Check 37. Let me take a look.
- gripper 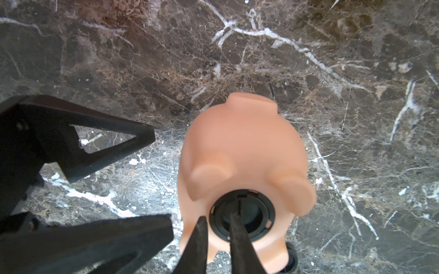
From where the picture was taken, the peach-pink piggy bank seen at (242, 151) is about 0.090 meters away.
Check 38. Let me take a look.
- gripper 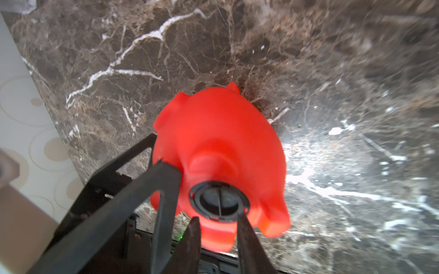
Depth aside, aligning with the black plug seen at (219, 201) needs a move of 0.000 meters to the right and 0.006 meters up.
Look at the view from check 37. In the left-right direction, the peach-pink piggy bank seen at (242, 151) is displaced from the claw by 0.013 meters to the right.
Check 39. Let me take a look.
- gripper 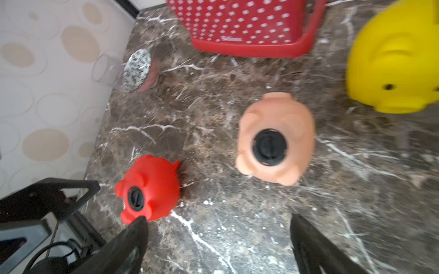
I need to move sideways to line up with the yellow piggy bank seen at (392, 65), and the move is 0.176 meters to the right.
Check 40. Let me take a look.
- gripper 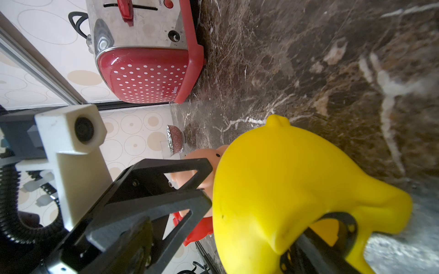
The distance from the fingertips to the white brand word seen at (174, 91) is 0.362 meters.
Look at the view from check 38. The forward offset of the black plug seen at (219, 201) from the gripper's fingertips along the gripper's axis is 0.010 meters.
